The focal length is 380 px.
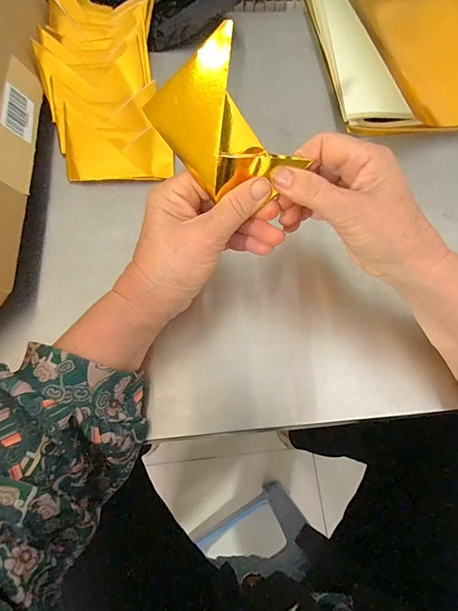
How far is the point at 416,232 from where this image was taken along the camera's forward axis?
251 mm

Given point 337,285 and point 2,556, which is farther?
point 337,285

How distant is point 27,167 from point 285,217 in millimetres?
238

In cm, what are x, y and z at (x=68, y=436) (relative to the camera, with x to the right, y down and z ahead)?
(-10.0, 8.2, 23.8)

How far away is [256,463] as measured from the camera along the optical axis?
0.971 m

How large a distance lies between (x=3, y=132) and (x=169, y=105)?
0.180 metres

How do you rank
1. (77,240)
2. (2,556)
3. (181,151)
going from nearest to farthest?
(2,556)
(181,151)
(77,240)

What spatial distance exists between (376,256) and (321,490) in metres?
0.859

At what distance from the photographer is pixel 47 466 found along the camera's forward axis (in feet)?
0.759

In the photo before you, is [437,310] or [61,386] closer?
[61,386]

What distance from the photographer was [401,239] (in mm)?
249

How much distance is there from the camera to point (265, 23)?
489mm

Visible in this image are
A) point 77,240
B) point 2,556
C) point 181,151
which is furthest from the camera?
point 77,240

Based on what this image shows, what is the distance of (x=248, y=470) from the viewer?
962 millimetres

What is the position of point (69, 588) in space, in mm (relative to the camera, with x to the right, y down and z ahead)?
(-151, 268, 361)

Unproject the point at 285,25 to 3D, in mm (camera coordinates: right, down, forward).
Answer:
(71, -353, 481)

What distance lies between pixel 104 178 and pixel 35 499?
278 millimetres

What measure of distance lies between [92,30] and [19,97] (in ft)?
0.408

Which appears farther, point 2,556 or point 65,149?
point 65,149

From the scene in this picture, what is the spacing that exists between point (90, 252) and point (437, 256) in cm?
28.5

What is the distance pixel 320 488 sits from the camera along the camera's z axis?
3.113 feet

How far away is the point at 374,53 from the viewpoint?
39.6 cm

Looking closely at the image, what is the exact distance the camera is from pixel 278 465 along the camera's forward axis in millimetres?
972
